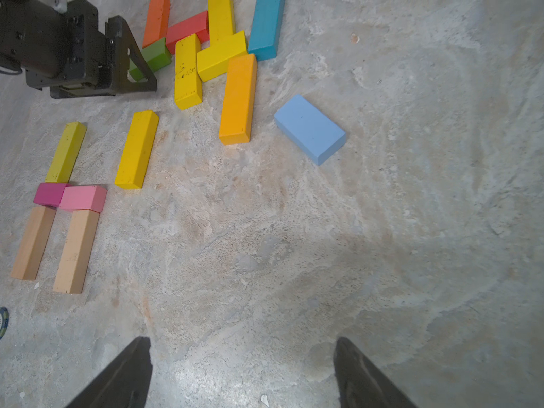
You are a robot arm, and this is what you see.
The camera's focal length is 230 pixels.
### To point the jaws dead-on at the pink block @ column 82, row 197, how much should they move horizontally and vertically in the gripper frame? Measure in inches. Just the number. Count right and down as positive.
[-7.7, 0.8]

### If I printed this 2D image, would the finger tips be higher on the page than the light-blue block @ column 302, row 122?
no

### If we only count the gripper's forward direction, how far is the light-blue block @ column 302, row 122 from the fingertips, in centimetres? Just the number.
15.0

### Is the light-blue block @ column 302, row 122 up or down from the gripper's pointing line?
up

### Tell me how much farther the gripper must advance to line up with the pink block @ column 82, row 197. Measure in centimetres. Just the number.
19.9

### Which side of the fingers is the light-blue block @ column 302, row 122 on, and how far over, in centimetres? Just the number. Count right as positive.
5.3

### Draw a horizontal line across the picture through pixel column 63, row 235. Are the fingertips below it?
yes

